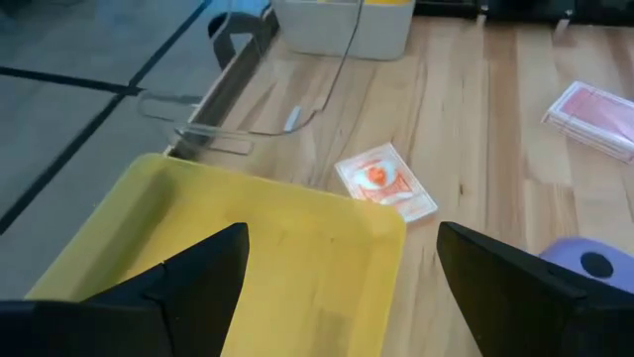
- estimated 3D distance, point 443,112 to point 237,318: 0.32 m
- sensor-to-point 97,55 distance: 2.17 m
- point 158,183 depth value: 0.32 m
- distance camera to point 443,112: 0.38 m
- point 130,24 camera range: 2.36 m
